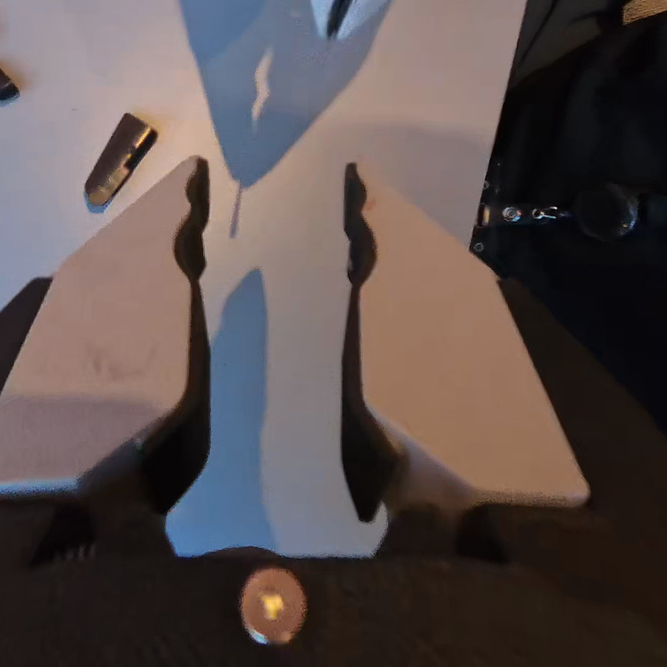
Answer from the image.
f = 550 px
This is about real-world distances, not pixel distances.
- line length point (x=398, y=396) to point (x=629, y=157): 279mm
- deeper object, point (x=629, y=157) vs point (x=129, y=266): point (x=629, y=157)
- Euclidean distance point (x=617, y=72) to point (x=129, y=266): 321mm
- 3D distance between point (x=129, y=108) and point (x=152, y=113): 9mm
